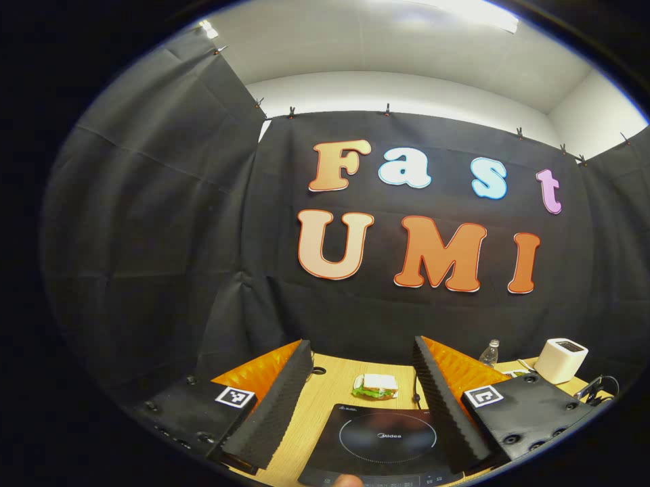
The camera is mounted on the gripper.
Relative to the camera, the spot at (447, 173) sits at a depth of 31.9 inches.
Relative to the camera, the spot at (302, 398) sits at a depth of 17.7 inches.
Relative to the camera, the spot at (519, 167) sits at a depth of 27.2 inches.
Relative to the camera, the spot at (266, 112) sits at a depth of 46.1 inches.
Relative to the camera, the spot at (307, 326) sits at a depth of 35.2 inches.
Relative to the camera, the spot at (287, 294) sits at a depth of 37.3 inches.
